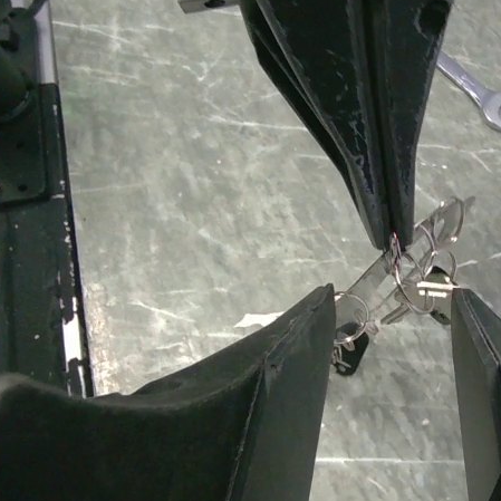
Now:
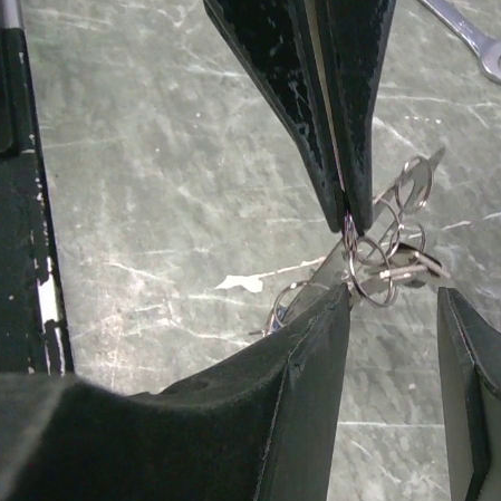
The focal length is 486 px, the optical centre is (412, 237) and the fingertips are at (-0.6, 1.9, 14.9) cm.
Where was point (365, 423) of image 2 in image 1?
[380, 459]
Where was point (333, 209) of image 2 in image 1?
[379, 228]
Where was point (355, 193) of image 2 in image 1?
[400, 213]
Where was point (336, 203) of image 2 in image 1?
[383, 223]
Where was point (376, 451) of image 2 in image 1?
[392, 488]
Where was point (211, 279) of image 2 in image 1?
[230, 318]
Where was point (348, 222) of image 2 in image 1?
[393, 239]
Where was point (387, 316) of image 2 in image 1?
[400, 352]
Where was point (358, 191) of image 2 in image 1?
[403, 211]
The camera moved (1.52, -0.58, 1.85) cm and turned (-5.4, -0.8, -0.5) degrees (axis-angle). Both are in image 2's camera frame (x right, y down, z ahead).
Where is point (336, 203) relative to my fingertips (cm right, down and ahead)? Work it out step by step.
In image 1: (383, 223)
Lens distortion: small
With the camera's turn undone = (383, 223) rotated by (5.4, 0.8, 0.5) degrees = (390, 177)
Shift in x = 390 - 336 = 54 px
Pixels from centre = 390 - 412 = -22 px
Depth = (focal length × move right - pixels from centre × move ahead) / shift = (486 × 1.52 - (-22) × 1.85) / 54 = (738.72 - (-40.7)) / 54 = 779.42 / 54 = 14.4 cm
Right of the camera = (x - centre x) × depth / focal length = (336 - 412) × 14.4 / 486 = -2.3 cm
Down from the camera = (y - centre y) × depth / focal length = (203 - 237) × 14.4 / 486 = -1.0 cm
Offset = (right, down, depth) - fingertips = (-2.3, -1.0, 14.4) - (-0.6, 1.9, 14.9) = (-1.7, -2.9, -0.5) cm
Between the fingers? no
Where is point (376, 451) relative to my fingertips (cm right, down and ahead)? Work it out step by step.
In image 1: (392, 488)
Lens distortion: small
With the camera's turn undone = (392, 488) rotated by (5.4, 0.8, 0.5) degrees = (398, 432)
Shift in x = 398 - 376 = 22 px
Pixels from centre = 398 - 412 = -14 px
Depth = (focal length × move right - pixels from centre × move ahead) / shift = (486 × 1.52 - (-14) × 1.85) / 22 = (738.72 - (-25.9)) / 22 = 764.62 / 22 = 34.8 cm
Right of the camera = (x - centre x) × depth / focal length = (376 - 412) × 34.8 / 486 = -2.6 cm
Down from the camera = (y - centre y) × depth / focal length = (451 - 237) × 34.8 / 486 = 15.3 cm
Offset = (right, down, depth) - fingertips = (-2.6, 15.3, 34.8) - (-0.6, 1.9, 14.9) = (-2.0, 13.4, 19.9) cm
Between the fingers? no
